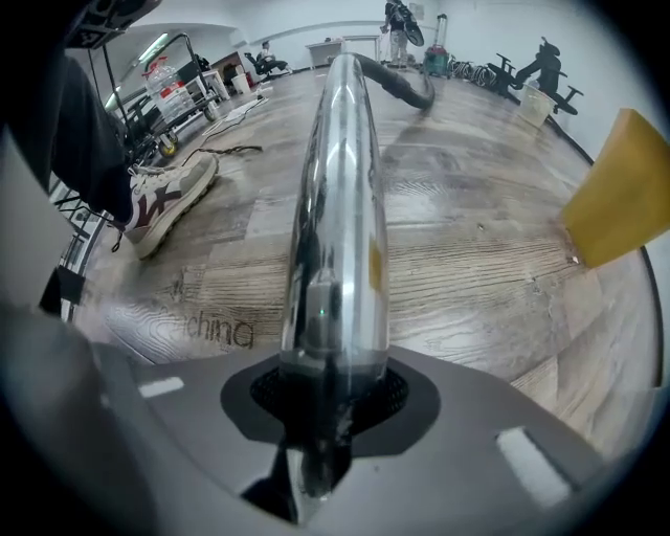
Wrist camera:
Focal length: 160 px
[INFO] camera proximity the spot at column 240, row 270 vs the chrome tube at column 337, row 190: chrome tube at column 337, row 190
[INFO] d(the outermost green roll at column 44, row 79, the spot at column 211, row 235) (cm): No outermost green roll in view.
[INFO] estimated depth of the spot at column 248, row 280 (cm): 17
[INFO] camera depth of the spot at column 415, row 296 (cm): 14
